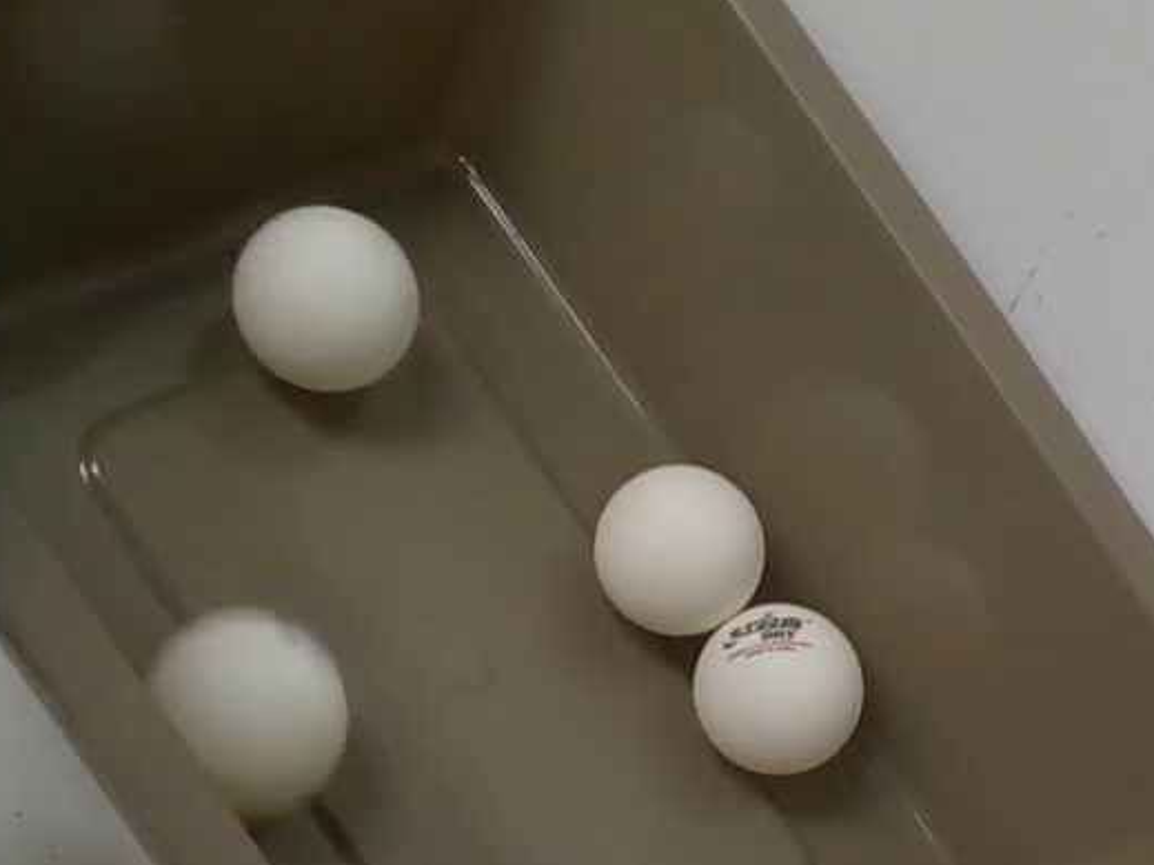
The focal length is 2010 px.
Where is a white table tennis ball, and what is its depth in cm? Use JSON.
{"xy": [329, 300], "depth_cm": 43.6}
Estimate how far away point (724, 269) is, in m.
0.478
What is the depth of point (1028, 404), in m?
0.449
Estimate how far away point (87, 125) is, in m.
0.412
